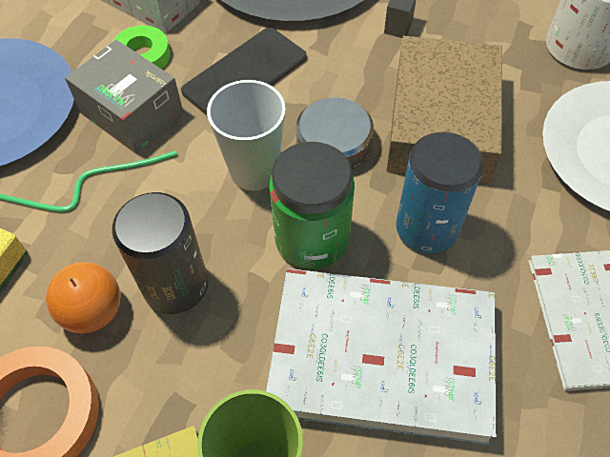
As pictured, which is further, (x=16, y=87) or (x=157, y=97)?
(x=16, y=87)

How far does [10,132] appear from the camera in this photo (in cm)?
76.5

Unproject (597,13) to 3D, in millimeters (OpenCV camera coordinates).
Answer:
(321, -236, 733)

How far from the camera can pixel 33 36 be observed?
85.0 centimetres

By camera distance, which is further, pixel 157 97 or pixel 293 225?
pixel 157 97

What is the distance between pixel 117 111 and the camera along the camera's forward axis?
2.315 ft

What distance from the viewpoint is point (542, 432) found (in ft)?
1.94

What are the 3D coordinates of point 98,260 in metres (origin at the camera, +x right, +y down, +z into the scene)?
(-0.211, 0.033, 0.684)

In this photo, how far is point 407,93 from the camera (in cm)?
72.1

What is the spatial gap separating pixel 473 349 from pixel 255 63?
0.43 metres

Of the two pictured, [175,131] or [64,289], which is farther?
[175,131]

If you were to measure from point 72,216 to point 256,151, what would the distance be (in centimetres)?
21.7

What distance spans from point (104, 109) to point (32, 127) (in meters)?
0.11

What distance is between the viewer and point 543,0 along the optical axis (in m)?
0.87

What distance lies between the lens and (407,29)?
0.83m

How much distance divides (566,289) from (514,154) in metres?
0.17

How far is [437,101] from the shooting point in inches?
28.15
